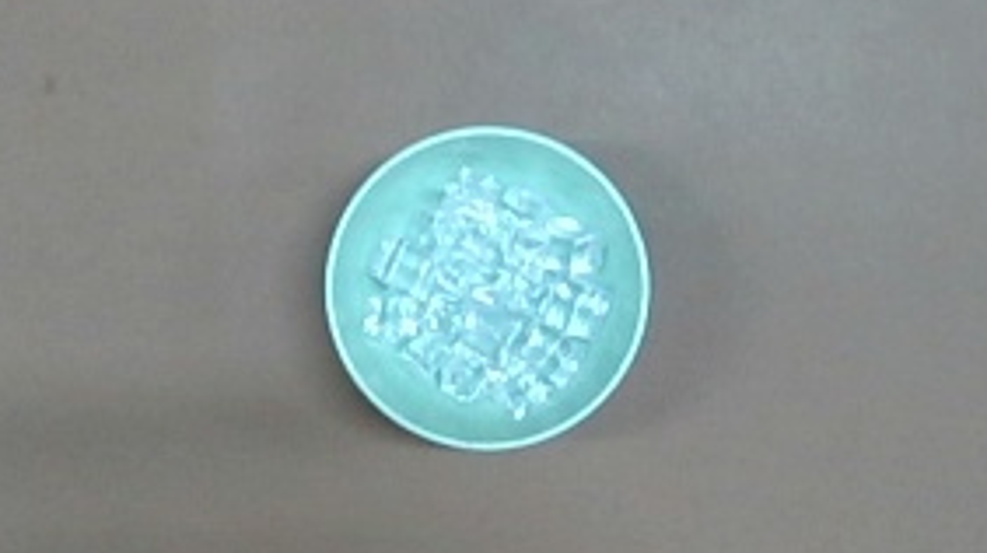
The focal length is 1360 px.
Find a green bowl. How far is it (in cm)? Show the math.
Location: (411, 183)
Edges: (327, 288), (649, 288)
Span in pixels = 649 − 327 = 322 px
True span ≈ 13.7 cm
Depth = focal length × true span / span in pixels = 1360 × 13.7 / 322 = 57.9 cm
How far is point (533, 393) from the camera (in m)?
0.595
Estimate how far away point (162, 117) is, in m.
0.614
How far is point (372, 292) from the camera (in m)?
0.596
